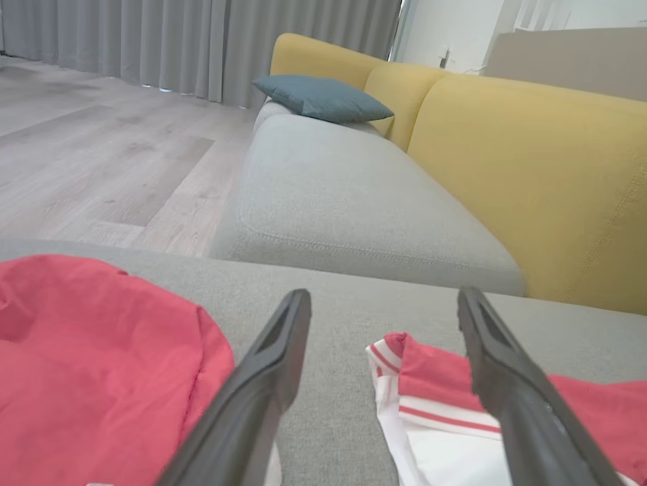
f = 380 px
what is distance of the teal pillow at pixel (324, 96) to the camera
I need it in m. Answer: 1.62 m
what is distance of the spot at pixel (446, 476) to the camera
I need it in m. Answer: 0.19 m
what is distance of the yellow backrest at pixel (565, 174) to the camera
I need it in m. Answer: 0.66 m
what is distance of the spot at pixel (45, 103) to the camera
I need it in m. Answer: 2.24 m
what is distance of the spot at pixel (594, 57) to the camera
I need it in m. Answer: 1.03 m
what is distance of the spot at pixel (565, 167) to the camera
I need it in m. Answer: 0.67 m
